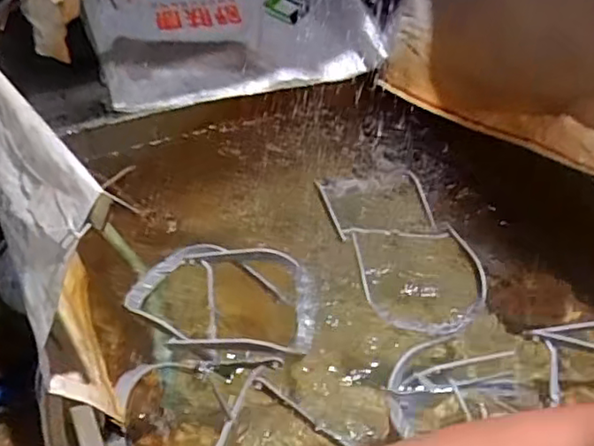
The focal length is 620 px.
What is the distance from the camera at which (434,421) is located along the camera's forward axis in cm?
75.2

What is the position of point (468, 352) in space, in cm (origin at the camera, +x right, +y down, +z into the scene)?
(22.6, 17.1, 82.4)

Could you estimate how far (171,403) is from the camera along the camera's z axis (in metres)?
0.782

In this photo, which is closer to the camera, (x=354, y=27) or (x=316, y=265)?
(x=316, y=265)

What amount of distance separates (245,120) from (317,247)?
0.328 meters

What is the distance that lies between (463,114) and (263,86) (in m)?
0.366

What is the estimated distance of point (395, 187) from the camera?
1.038 metres

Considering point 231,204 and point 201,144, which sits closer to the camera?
point 231,204

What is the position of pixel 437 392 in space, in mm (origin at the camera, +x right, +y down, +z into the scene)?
(170, 206, 760)

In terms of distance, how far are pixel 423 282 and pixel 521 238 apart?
209 millimetres

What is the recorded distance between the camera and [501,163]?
1.014 metres

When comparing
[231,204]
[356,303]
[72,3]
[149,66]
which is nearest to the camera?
[72,3]

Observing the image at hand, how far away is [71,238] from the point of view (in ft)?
1.849

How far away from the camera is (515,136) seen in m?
1.034

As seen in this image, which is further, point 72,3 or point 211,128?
point 211,128

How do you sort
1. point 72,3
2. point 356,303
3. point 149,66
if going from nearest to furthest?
point 72,3 < point 356,303 < point 149,66

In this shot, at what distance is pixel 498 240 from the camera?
0.989 metres

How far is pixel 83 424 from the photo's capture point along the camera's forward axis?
2.075 feet

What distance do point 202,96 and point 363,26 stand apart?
1.021ft

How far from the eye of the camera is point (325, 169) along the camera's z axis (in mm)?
1084

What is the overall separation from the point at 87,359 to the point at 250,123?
0.567 m

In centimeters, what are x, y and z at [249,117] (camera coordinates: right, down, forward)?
(-8.7, -19.5, 115.1)

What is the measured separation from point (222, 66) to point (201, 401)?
62.8 centimetres
